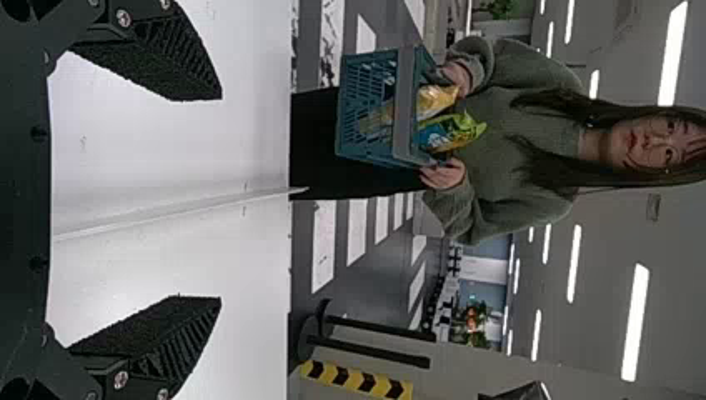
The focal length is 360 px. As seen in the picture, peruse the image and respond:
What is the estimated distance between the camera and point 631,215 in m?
3.86

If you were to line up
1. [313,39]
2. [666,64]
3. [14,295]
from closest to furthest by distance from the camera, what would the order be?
[14,295]
[313,39]
[666,64]

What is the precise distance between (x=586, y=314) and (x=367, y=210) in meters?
3.66

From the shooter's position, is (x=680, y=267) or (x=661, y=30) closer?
(x=680, y=267)

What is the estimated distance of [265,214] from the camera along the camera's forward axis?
628 mm

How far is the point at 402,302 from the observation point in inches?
247.22

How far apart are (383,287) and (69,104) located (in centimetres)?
479.2

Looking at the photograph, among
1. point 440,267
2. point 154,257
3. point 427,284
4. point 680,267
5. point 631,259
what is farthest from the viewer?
point 440,267

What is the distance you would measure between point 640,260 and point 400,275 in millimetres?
3226

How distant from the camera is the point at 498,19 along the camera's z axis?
13.22 metres

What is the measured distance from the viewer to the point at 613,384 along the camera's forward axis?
2.51 m

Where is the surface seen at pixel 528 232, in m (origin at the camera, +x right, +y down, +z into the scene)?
(5.065, 0.987, 10.386)

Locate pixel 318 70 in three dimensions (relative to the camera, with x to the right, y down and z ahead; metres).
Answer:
(-0.235, -0.873, 2.468)

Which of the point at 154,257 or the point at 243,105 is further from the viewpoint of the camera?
the point at 243,105

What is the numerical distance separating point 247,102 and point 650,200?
13.489 feet

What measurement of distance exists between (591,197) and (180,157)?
6033 mm

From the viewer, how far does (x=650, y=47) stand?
375.5 cm

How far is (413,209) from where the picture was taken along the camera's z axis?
6574 millimetres

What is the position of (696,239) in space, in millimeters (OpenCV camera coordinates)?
(2603, 310, 2714)

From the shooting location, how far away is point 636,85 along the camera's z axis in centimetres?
401.2

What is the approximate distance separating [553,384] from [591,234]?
337.0 centimetres

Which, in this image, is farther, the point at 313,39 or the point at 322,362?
the point at 322,362

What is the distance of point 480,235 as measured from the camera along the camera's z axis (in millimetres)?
993
